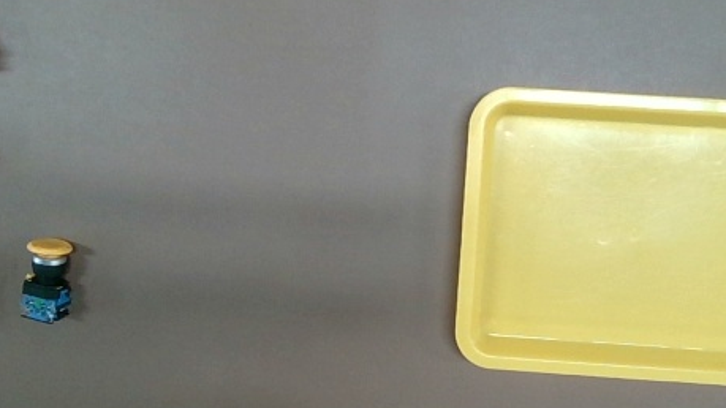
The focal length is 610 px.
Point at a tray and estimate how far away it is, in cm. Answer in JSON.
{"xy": [647, 231], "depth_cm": 58.3}
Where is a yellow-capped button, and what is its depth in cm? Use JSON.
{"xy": [41, 247], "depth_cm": 58.5}
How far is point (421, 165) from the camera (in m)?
0.581
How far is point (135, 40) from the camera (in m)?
0.573
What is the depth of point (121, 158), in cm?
59.6
